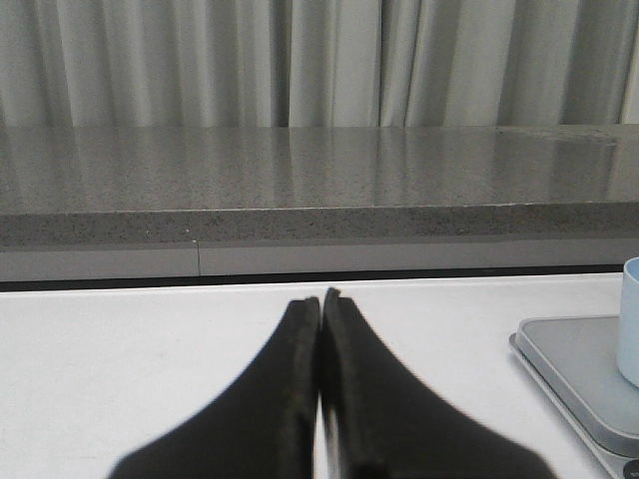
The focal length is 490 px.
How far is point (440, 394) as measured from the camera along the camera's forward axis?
40.4 cm

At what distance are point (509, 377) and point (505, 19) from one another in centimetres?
94.8

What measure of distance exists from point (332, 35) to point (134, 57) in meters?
0.438

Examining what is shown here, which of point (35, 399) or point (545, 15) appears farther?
point (545, 15)

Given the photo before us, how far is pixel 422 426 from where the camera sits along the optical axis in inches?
2.61

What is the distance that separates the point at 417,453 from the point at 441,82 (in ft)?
4.014

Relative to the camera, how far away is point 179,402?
39.3 centimetres

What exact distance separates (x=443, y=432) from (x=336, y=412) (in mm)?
23

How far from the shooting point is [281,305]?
0.538 m

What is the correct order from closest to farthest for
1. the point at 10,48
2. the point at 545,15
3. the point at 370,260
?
1. the point at 370,260
2. the point at 10,48
3. the point at 545,15

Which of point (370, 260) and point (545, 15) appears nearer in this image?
point (370, 260)

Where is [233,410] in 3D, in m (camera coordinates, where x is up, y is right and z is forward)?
(-0.028, -0.013, 0.071)

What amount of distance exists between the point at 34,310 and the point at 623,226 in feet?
2.231

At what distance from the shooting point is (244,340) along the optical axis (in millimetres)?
476

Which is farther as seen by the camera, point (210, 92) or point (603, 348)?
point (210, 92)

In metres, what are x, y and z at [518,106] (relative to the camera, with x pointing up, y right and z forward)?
(0.281, 0.501, 1.246)

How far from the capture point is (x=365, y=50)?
1116 mm

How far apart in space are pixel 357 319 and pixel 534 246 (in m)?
0.568

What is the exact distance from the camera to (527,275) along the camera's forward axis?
61.7 cm

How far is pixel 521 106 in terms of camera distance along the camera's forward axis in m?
1.245

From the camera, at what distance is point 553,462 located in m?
0.338

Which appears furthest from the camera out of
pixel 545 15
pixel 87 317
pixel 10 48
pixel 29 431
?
pixel 545 15

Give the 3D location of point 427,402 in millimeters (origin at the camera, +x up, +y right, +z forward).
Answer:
(-28, 16, 73)
